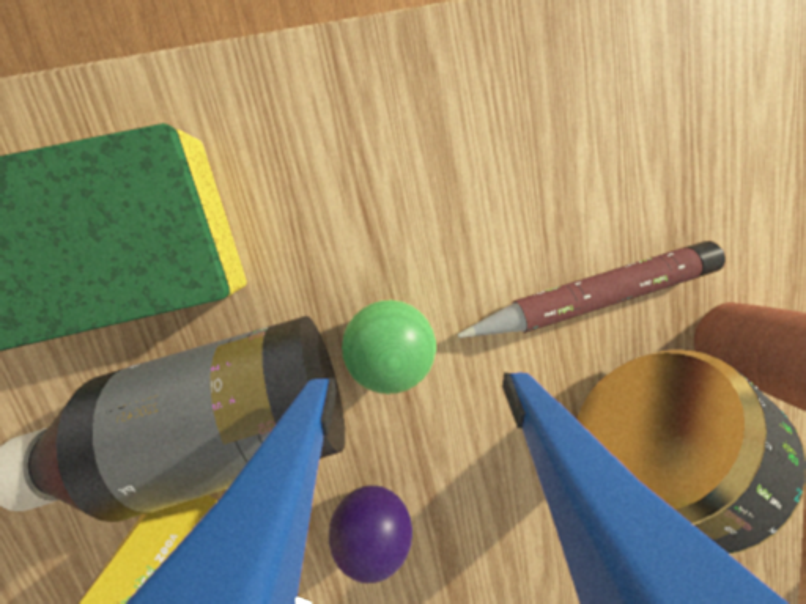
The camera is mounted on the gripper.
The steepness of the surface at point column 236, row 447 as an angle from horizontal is 5°.
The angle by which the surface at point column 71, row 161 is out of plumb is 90°.
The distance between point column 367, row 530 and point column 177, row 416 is 100 mm.
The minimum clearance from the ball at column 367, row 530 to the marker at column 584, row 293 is 87 mm.
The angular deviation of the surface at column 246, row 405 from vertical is 68°.
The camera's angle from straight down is 14°.
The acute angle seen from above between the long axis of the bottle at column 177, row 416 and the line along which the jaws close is 14°.
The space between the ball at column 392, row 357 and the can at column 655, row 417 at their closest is 93 mm.
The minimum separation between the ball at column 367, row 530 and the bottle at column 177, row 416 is 38 mm.
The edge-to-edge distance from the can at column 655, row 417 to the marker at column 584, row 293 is 29 mm.
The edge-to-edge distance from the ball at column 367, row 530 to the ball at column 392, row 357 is 57 mm.
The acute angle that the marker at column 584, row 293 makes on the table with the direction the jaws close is 14°.
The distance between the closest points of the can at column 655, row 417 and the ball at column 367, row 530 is 87 mm.
